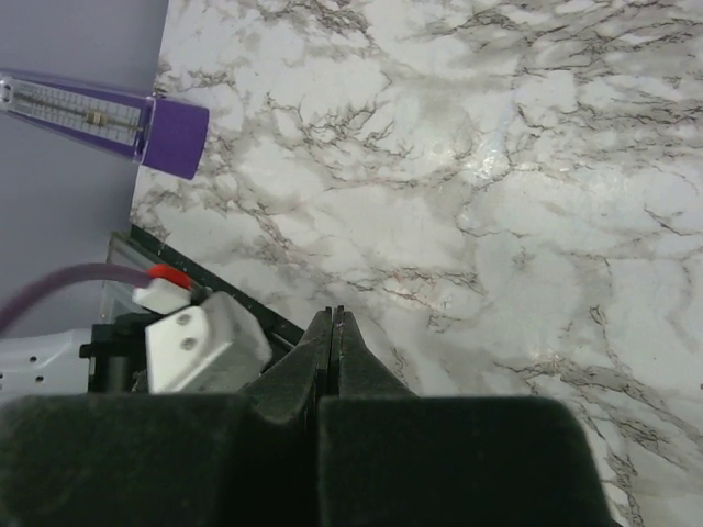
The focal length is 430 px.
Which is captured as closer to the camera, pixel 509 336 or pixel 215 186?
pixel 509 336

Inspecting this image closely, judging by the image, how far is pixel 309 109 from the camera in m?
0.437

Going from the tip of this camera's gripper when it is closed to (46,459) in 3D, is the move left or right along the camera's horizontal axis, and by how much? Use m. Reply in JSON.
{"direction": "left", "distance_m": 0.017}

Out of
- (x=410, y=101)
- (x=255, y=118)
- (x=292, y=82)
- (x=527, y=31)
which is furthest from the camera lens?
(x=255, y=118)

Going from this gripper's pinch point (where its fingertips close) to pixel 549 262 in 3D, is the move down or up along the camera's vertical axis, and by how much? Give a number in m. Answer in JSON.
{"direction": "up", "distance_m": 0.022}

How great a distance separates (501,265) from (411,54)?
0.196 metres

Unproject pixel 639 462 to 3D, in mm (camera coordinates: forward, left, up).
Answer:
(273, -183, -126)

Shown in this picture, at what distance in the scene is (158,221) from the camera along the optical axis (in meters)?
0.604

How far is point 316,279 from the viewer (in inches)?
17.01

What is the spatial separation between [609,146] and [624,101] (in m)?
0.029

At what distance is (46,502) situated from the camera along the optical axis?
0.098 feet

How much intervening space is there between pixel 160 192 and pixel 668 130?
573 mm

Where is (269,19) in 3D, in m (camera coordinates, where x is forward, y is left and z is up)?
(0.470, 0.093, 0.271)

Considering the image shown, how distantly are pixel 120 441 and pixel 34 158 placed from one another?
2.262ft

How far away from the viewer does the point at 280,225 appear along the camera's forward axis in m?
0.461

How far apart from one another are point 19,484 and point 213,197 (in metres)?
0.531

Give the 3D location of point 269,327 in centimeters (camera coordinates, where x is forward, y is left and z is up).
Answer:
(48.1, 9.5, -6.9)

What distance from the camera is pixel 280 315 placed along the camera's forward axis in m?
0.462

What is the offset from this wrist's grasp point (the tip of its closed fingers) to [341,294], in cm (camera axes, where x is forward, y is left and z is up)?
(26.5, 0.7, -0.8)

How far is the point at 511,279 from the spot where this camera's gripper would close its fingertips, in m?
0.211

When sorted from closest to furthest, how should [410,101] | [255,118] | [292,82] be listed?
[410,101], [292,82], [255,118]

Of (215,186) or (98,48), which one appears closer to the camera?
(215,186)

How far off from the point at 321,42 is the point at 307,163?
0.120 m

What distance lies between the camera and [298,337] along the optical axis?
0.452 metres

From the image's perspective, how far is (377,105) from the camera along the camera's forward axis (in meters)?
0.389

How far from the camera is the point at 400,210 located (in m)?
0.375
